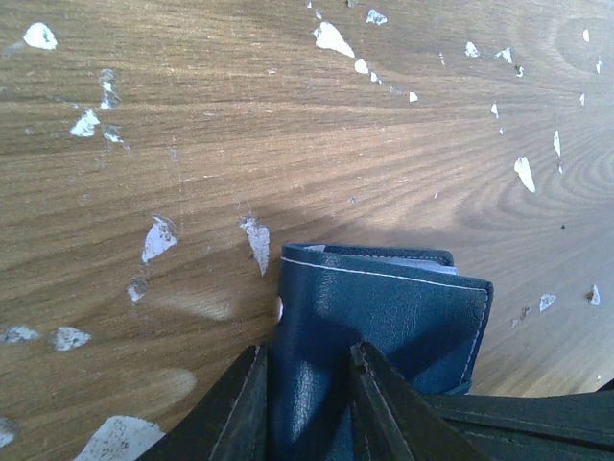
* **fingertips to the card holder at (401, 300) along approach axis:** 1.2 cm
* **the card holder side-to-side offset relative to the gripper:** Right: 2.5 cm
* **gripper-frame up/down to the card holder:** Up: 1.3 cm
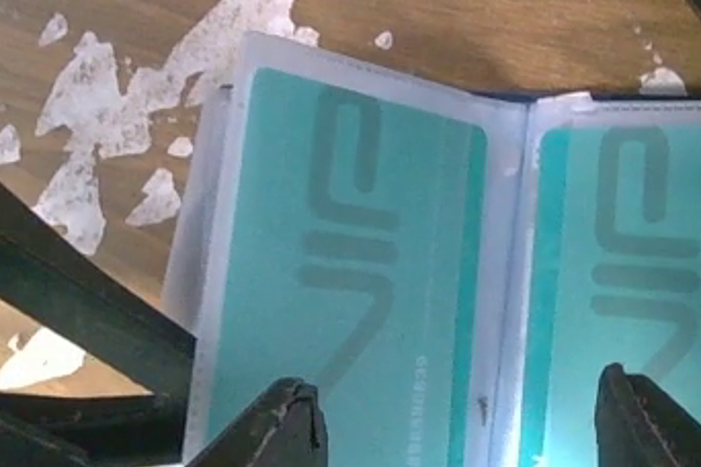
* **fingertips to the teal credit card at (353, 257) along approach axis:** 4.5 cm
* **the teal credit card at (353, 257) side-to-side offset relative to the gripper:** Left: 1.9 cm
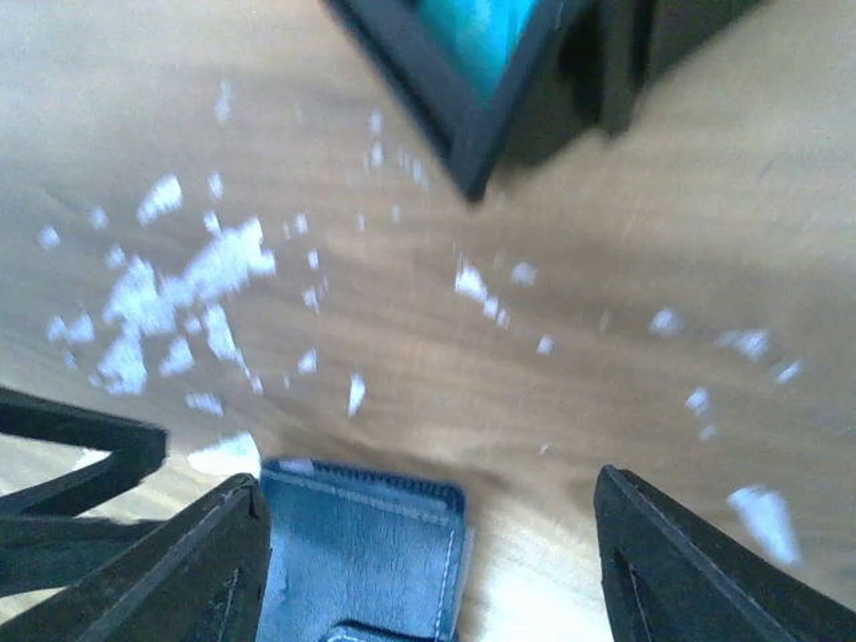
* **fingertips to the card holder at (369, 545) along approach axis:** 4.5 cm
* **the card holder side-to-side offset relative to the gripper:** Left: 1.9 cm
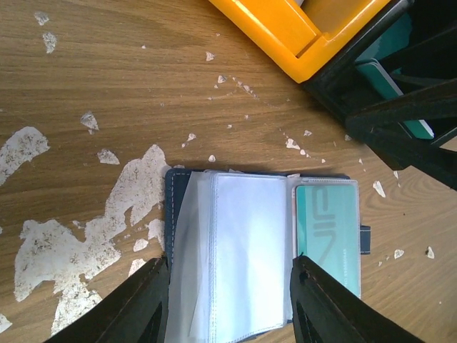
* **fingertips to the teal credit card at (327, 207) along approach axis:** 9.9 cm
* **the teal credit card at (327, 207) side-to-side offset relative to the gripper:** Right: 7.0 cm
